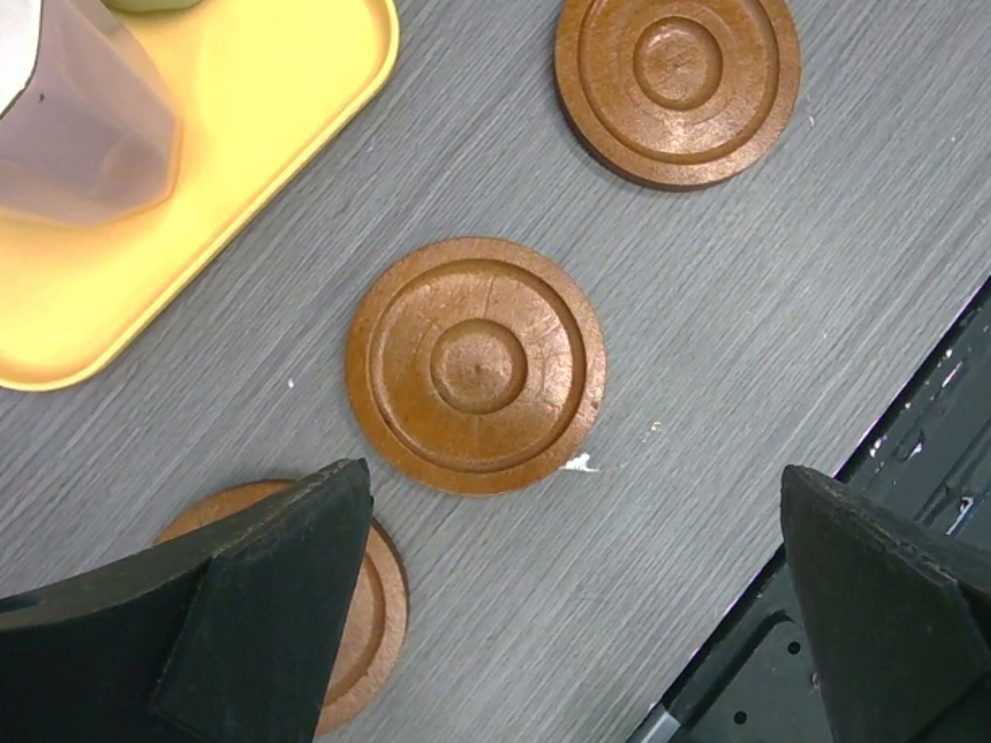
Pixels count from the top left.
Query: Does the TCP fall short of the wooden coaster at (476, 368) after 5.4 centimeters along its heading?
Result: yes
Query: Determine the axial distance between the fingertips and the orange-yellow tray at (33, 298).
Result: 12.5 centimeters
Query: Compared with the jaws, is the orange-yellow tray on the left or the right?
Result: left
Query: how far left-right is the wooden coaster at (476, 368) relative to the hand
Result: 4.3 centimeters to the left
